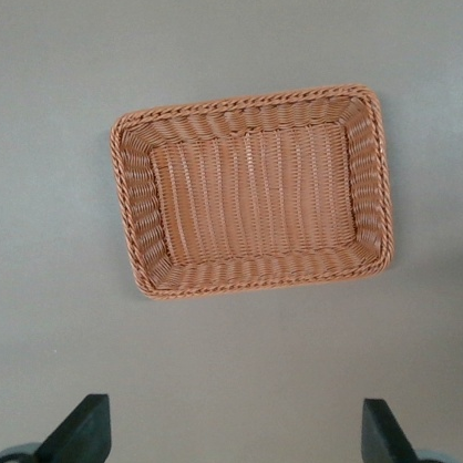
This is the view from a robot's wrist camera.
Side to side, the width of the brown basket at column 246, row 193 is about 0.24 meters.
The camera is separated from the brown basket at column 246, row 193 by 0.61 meters.
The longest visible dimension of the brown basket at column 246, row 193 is 0.34 meters.
